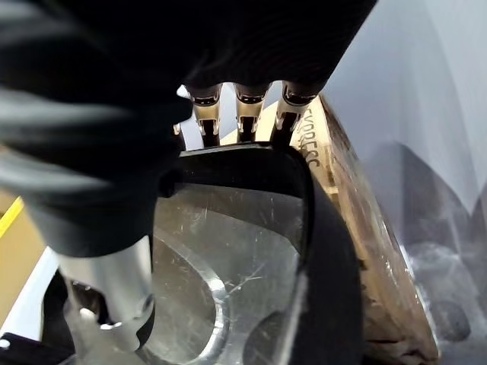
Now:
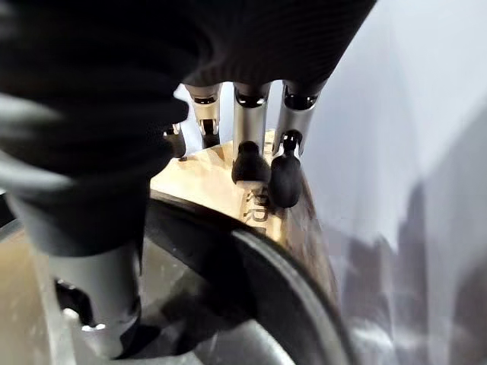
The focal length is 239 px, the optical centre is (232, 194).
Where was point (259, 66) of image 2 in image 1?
on the gripper
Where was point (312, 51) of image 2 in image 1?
on the gripper
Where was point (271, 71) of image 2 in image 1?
on the gripper
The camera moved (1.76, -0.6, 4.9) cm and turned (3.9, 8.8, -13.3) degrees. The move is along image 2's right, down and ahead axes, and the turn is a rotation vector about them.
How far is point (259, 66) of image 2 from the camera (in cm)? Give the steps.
In image 1: it moves with the camera, so can't triangulate
Depth by eye: about 8.1 cm
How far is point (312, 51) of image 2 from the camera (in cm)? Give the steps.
In image 1: it moves with the camera, so can't triangulate
Depth by eye: about 7.6 cm
